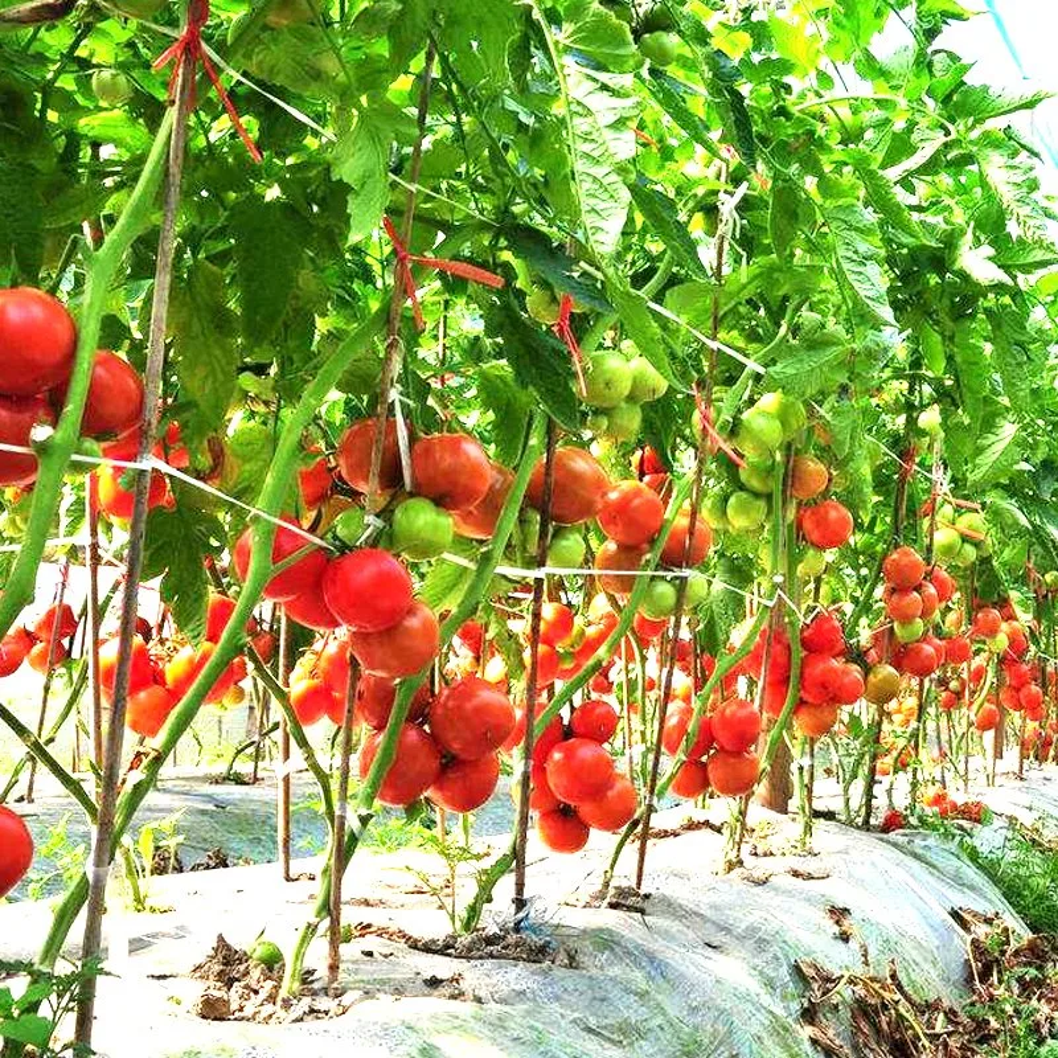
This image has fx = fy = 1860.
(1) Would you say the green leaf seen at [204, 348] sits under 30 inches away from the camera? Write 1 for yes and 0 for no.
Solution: 0
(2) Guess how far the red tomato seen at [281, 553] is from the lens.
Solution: Close to 150.8 centimetres.
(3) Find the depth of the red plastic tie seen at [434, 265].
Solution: Somewhere near 149.7 centimetres.
